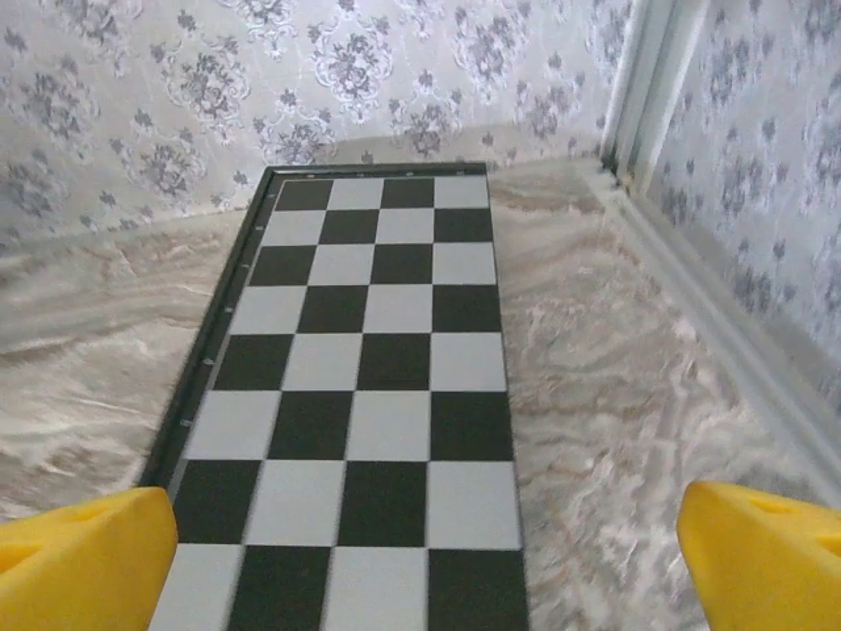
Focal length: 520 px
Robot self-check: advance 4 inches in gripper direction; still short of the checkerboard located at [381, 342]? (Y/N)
Y.
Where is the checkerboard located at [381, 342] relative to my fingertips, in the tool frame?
Left: 0.9 inches; down: 2.6 inches; forward: 7.4 inches.
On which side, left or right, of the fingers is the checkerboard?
Left.
